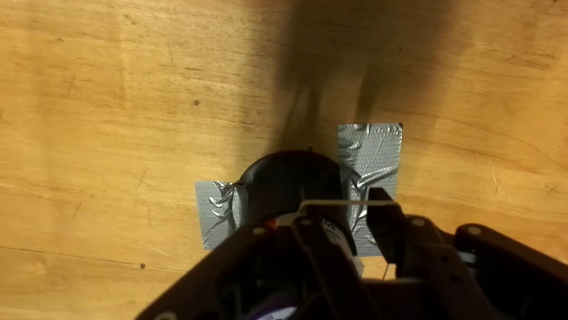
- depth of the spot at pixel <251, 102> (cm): 24
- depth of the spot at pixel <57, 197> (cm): 28
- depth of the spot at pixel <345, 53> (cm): 23
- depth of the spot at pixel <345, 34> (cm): 22
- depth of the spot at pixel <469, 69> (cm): 23
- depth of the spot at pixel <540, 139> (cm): 25
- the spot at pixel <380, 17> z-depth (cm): 22
